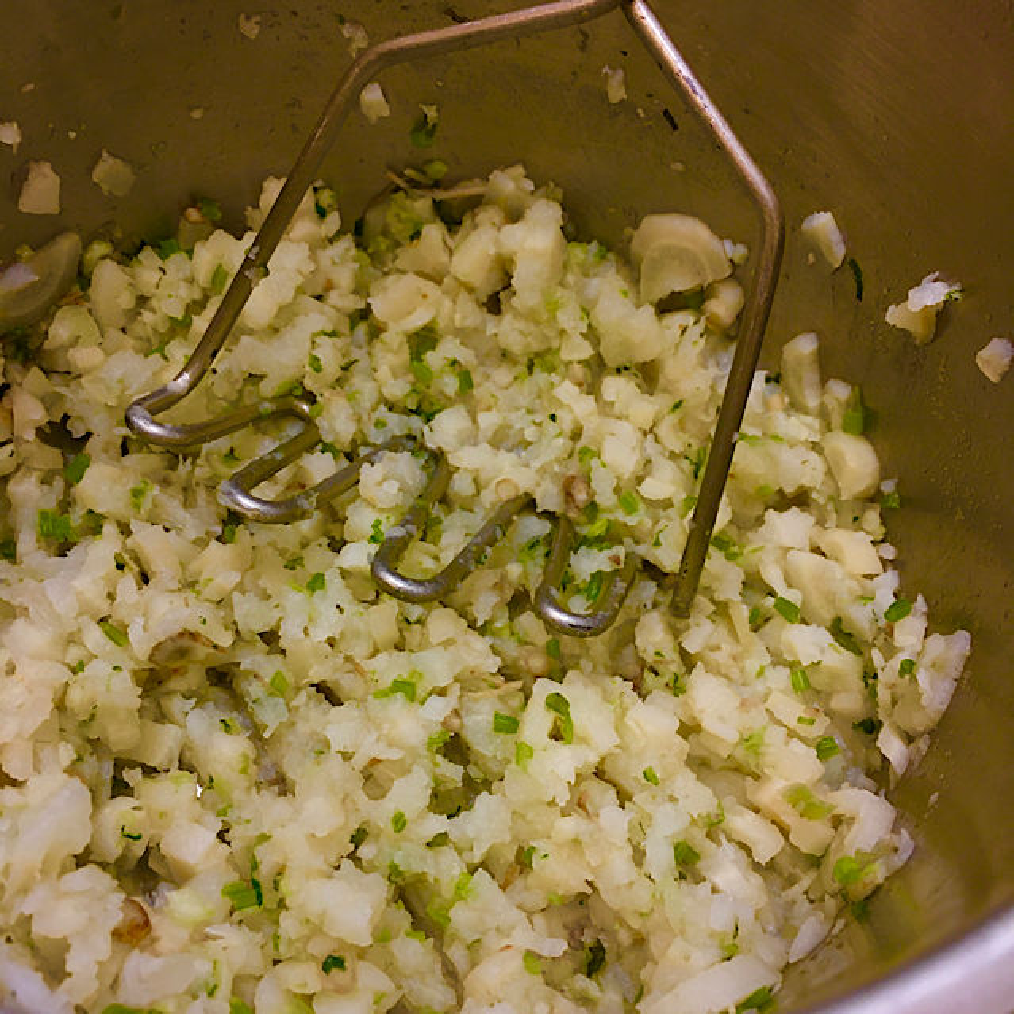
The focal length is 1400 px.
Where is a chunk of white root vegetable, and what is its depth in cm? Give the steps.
Pixel: (676, 256)
Edge pixels: (630, 253), (729, 261)
Size in pixels = √((729 - 630)² + (261 - 253)²) = 99 px
Actual size ≈ 2.2 cm
Depth = focal length · actual size / size in pixels = 1400 · 2.2 / 99 = 31.1 cm
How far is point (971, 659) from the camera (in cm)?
26.8
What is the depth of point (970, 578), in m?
0.27
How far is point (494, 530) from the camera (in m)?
0.29
